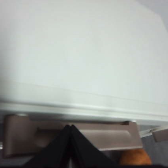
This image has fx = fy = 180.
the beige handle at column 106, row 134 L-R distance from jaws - 3.0 cm right
